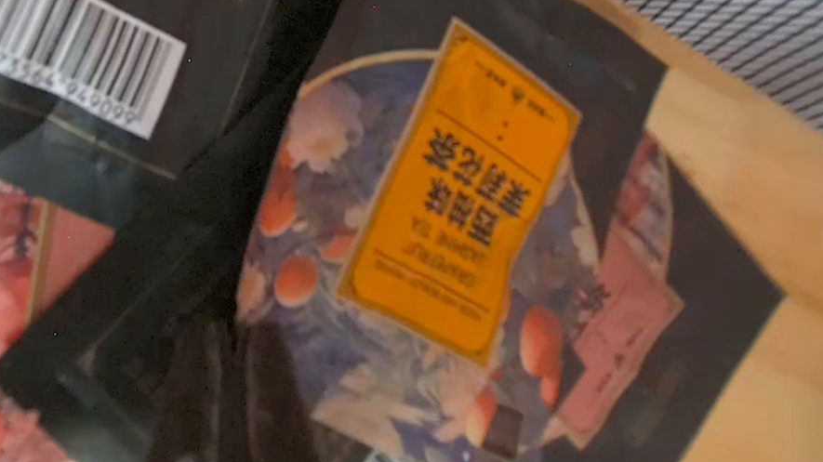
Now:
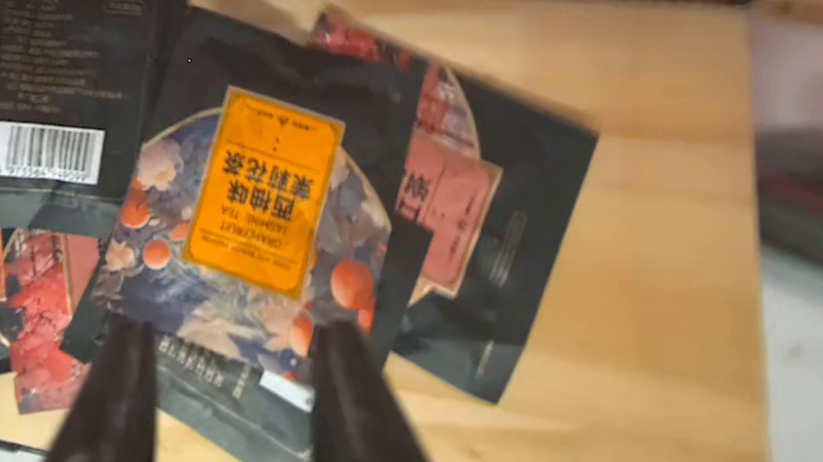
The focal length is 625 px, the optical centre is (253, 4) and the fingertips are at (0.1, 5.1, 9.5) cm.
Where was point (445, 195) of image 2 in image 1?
[616, 318]
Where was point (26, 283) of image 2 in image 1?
out of view
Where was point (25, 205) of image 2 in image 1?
out of view
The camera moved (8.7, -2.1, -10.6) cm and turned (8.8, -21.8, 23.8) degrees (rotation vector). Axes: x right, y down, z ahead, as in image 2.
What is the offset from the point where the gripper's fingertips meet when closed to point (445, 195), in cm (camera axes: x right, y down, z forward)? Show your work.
Match in image 1: (616, 318)
Lens distortion: small
With the camera's turn undone = (616, 318) rotated by (-8.8, 21.8, -23.8) degrees = (1333, 286)
Shift in x = 1333 - 445 = 888 px
Pixels from centre = 1333 - 253 = 1080 px
Depth = (focal length * move right - pixels from centre * move ahead) / shift = (625 * 8.7 - 1080 * (-10.6)) / 888 = (5437.5 - (-11448)) / 888 = 16885.5 / 888 = 19.0 cm
Right of the camera ≈ 5.8 cm
Down from the camera ≈ 5.4 cm
From the fingertips = (right, down, depth) - fingertips = (5.8, 5.4, 19.0) - (0.1, 5.1, 9.5) = (5.7, 0.3, 9.5) cm
Between the fingers? no
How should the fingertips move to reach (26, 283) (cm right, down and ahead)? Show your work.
Match in image 1: out of view, so can't triangulate
Estimated depth ≈ 20.8 cm
Right of the camera ≈ -7.5 cm
Down from the camera ≈ 8.7 cm
From the fingertips = (right, down, depth) - fingertips = (-7.5, 8.7, 20.8) - (0.1, 5.1, 9.5) = (-7.6, 3.6, 11.3) cm
Between the fingers? no
